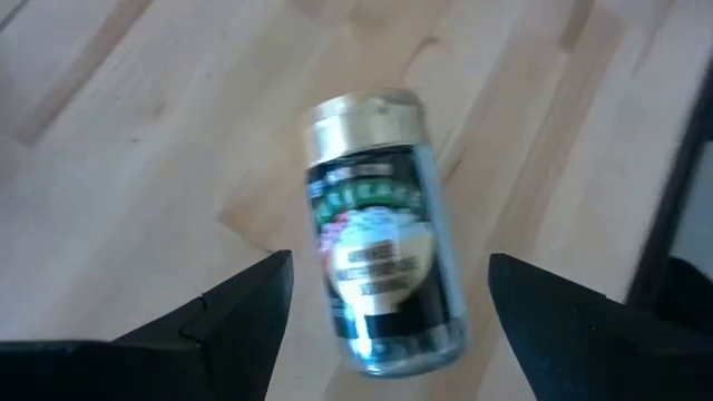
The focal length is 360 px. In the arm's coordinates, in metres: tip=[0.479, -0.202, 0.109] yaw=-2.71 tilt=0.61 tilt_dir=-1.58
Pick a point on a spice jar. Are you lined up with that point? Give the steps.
Spice jar: pixel (378, 227)
Where the gripper would land, going straight down: (366, 268)
Error right in the image ≈ 0.004 m
Error up in the image ≈ 0.016 m
Image right, in the arm's axes = (cos(yaw), sin(yaw)) = (cos(-2.71), sin(-2.71)) = (-0.908, -0.418)
Image up, in the arm's axes = (-sin(yaw), cos(yaw)) = (0.418, -0.908)
Move = error right * image right + error up * image up = 0.004 * (-0.908, -0.418) + 0.016 * (0.418, -0.908) = (0.003, -0.016) m
Target = tip + move = (0.479, -0.202) + (0.003, -0.016) = (0.482, -0.218) m
Length of the move = sqrt(0.003^2 + (-0.016)^2) = 0.016 m
Lined up (within 0.02 m)? 0.016 < 0.02, so yes
